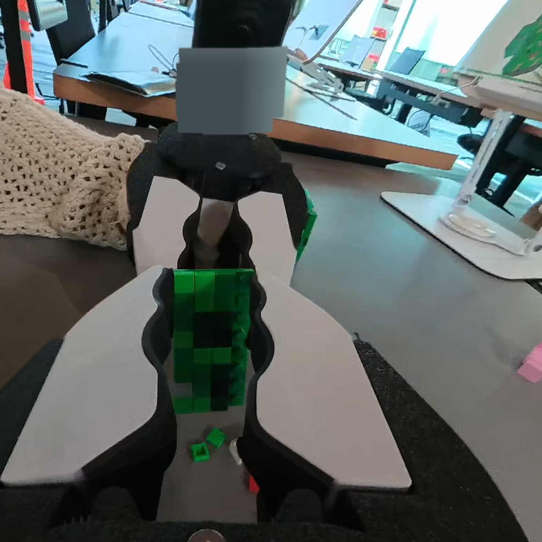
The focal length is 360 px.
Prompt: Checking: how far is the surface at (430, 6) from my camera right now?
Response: Maybe 5698 mm.

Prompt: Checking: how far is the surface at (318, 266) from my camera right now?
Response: Maybe 371 mm.

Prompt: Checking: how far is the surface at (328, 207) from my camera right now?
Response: Maybe 513 mm.

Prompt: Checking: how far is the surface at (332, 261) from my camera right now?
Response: Maybe 388 mm.

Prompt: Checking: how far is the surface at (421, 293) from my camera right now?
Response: Maybe 385 mm.

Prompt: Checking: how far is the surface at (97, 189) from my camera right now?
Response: Maybe 266 mm.

